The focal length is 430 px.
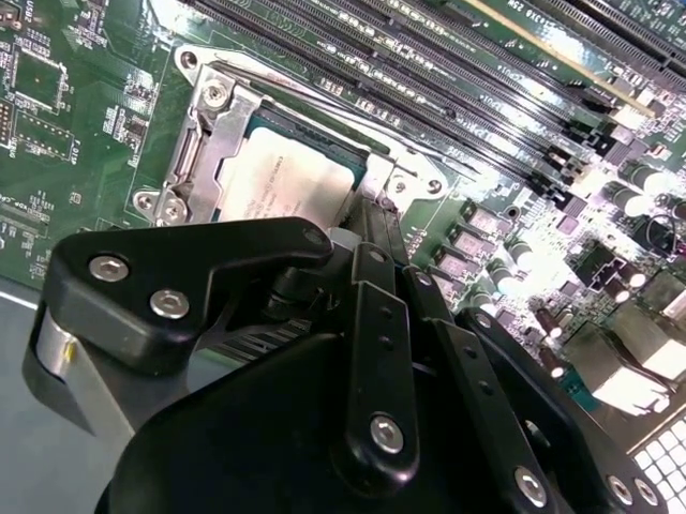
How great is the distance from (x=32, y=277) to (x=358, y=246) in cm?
15.1

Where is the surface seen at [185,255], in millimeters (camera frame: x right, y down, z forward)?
(-32, 0, 86)

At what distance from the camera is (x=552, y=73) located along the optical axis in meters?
0.137

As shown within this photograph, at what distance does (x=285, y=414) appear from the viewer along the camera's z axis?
0.069 meters

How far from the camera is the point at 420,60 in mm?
136

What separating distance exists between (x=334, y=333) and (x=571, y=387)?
0.154 m

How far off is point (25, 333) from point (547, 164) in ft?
0.693

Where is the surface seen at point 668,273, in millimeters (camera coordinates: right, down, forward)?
(129, 8, 166)

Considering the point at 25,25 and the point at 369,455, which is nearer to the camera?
the point at 369,455

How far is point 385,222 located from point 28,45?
134 mm

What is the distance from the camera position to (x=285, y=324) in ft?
0.372

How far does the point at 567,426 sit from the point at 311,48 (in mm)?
128

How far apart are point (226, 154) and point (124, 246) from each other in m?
0.076

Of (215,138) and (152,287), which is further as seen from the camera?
(215,138)

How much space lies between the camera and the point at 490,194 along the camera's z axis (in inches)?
6.25

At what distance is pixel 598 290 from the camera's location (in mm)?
163

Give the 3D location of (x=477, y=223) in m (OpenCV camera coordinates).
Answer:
(0.050, -0.011, 0.157)

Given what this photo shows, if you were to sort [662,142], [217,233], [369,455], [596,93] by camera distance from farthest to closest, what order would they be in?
[662,142] → [596,93] → [217,233] → [369,455]

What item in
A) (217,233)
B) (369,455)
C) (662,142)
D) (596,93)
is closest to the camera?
(369,455)

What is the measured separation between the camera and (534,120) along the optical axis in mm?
143

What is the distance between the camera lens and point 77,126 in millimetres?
152

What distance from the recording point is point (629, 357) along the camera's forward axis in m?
0.163
